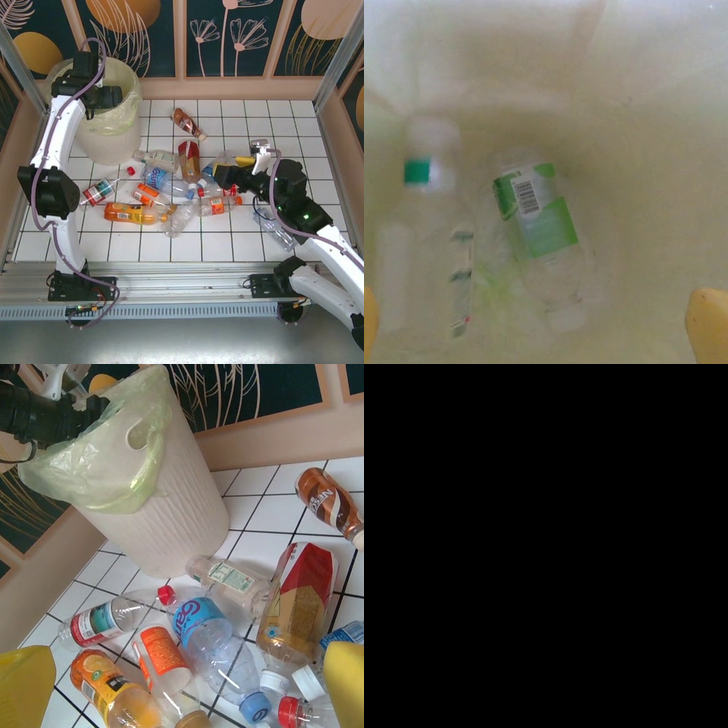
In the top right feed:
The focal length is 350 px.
what is distance of the green-labelled bottle at (539,232) to the camera
Use metres. Digits only. 0.286
In the left-right direction, how far is the green-labelled bottle at (539,232) from the fingers? Use metres. Digits only. Positive means right. 0.008
